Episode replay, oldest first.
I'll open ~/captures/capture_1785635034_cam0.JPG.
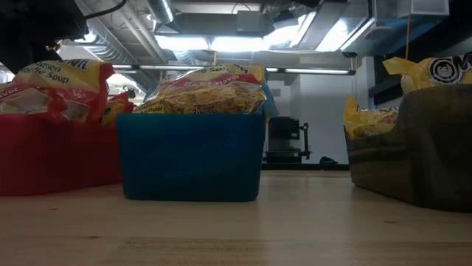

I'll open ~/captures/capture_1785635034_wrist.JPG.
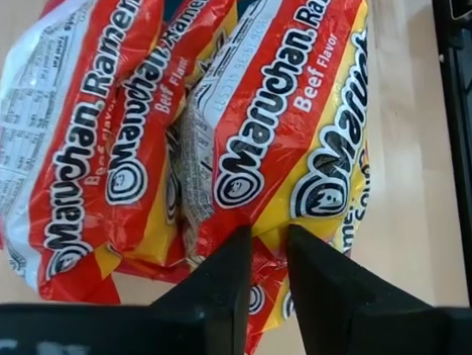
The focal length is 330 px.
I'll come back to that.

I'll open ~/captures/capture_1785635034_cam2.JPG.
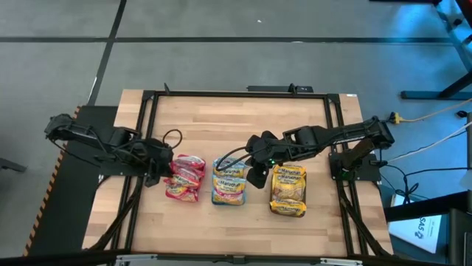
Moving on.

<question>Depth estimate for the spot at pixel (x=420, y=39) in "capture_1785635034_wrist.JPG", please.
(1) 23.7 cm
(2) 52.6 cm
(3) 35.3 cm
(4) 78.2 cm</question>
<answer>(3)</answer>
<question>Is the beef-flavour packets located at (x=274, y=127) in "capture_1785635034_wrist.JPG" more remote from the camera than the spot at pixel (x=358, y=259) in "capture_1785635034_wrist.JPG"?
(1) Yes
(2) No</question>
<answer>(2)</answer>
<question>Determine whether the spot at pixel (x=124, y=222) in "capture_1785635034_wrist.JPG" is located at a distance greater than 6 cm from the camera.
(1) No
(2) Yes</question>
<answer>(2)</answer>
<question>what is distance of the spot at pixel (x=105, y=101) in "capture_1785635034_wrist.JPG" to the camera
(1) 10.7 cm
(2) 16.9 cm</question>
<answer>(1)</answer>
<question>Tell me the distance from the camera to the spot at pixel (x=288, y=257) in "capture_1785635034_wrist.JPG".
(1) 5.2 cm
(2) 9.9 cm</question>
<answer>(2)</answer>
